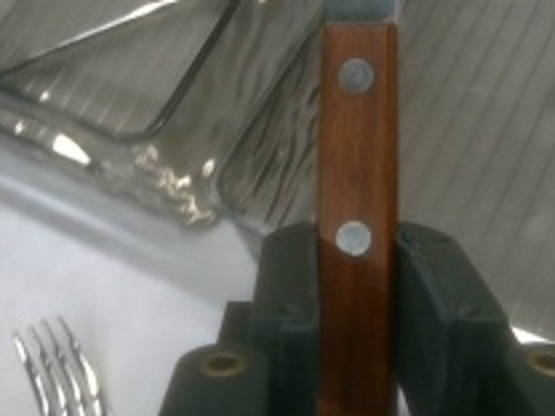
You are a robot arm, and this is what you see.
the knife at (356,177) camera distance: 85 millimetres
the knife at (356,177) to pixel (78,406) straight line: 173 millimetres
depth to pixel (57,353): 223 millimetres
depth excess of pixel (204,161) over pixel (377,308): 115 millimetres
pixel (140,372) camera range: 216 millimetres
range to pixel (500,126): 232 millimetres
